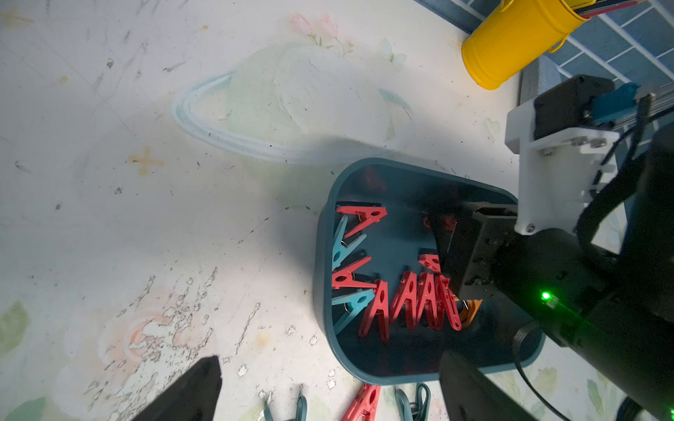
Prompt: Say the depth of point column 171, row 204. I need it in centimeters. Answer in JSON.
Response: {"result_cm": 19.8}

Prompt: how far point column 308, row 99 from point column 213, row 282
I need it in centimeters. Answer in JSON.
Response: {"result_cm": 20.1}

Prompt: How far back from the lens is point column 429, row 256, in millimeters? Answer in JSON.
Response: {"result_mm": 263}

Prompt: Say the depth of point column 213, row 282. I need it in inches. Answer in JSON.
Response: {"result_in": 7.8}

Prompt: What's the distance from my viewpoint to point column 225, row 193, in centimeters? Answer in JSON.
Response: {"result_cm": 21.4}

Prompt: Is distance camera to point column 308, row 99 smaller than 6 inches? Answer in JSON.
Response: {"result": false}

